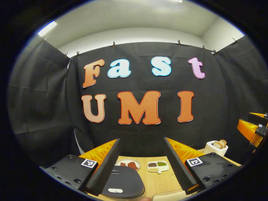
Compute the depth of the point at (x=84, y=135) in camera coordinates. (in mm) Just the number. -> 930
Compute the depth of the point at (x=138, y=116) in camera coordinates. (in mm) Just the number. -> 740
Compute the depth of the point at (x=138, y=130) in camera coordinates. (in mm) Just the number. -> 739
